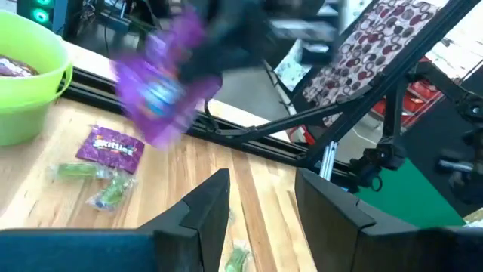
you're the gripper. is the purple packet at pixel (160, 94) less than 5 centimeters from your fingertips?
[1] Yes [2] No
[2] No
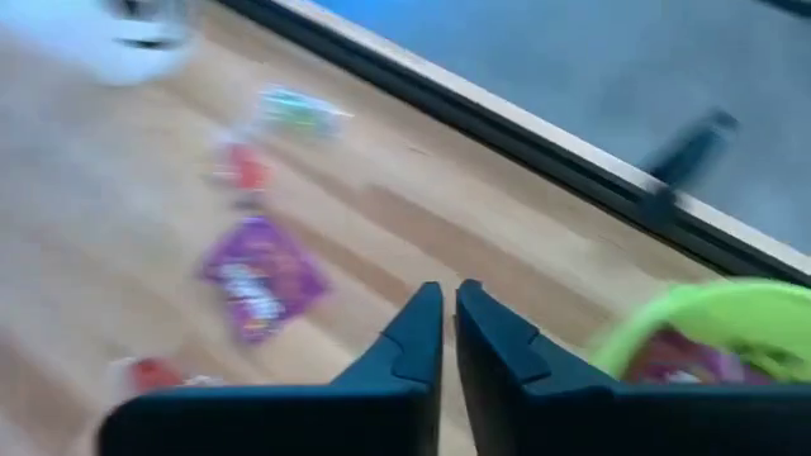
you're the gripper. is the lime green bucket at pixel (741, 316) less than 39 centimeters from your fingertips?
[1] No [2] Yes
[2] Yes
